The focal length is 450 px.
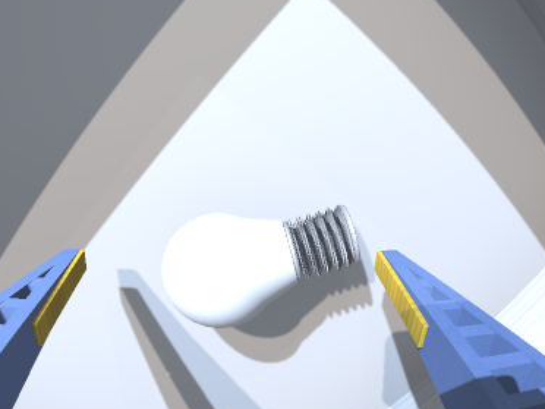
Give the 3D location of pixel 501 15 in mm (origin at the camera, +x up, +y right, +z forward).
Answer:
(55, 69, 114)

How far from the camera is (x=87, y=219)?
124mm

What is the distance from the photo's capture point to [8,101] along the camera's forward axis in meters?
0.11

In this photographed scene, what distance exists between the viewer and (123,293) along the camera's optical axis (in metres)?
0.14

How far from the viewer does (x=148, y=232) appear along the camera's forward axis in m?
0.13

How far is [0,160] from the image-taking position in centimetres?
11.4

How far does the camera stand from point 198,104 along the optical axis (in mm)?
115

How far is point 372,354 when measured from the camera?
0.16 m

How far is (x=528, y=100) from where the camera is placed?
0.12 metres

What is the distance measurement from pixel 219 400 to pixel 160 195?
0.279 feet

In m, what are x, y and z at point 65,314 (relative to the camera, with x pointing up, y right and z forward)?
(-0.037, -0.069, 0.137)
